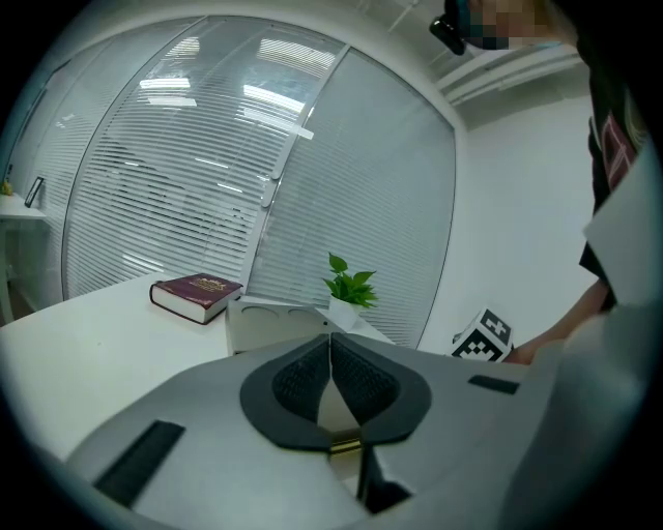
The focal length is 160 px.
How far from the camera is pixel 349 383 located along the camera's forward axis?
0.279 feet

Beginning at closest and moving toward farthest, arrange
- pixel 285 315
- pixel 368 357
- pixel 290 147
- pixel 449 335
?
1. pixel 368 357
2. pixel 285 315
3. pixel 290 147
4. pixel 449 335

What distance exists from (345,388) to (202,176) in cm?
67.2

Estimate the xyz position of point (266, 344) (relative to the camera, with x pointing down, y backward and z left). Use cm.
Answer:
(12.0, -20.8, 9.7)

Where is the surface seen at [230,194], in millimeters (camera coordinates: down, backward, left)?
(-238, -453, 344)

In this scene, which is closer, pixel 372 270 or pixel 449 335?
pixel 372 270

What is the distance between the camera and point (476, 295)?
71.4 centimetres

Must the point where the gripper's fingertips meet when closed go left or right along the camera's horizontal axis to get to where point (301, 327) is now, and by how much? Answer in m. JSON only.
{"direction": "left", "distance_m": 0.068}

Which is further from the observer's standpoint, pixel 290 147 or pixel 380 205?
pixel 380 205

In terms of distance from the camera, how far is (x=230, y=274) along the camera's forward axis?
48.3 centimetres

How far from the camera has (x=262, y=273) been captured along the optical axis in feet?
1.733

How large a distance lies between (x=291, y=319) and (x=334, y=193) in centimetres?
49.0

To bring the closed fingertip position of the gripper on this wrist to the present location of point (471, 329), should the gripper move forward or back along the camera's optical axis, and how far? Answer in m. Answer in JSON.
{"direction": "forward", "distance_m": 0.047}

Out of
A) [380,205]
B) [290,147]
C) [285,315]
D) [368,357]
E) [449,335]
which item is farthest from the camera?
[449,335]

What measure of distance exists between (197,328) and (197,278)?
194 mm

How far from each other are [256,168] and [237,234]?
9.61 inches

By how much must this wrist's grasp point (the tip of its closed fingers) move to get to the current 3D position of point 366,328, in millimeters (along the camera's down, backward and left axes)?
(176, -409, -113)

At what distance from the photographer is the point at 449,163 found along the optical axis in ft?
2.822

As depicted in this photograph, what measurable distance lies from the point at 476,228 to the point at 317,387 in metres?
1.187

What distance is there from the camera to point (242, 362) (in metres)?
0.065

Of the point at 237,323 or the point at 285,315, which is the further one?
the point at 285,315

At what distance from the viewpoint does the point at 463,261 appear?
808mm

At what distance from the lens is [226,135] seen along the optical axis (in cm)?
40.5

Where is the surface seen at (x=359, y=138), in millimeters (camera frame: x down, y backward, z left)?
(-577, -598, -130)

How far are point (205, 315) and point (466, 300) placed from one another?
1177 mm

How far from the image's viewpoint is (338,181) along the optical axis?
58.7 cm

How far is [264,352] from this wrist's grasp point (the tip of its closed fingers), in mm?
56
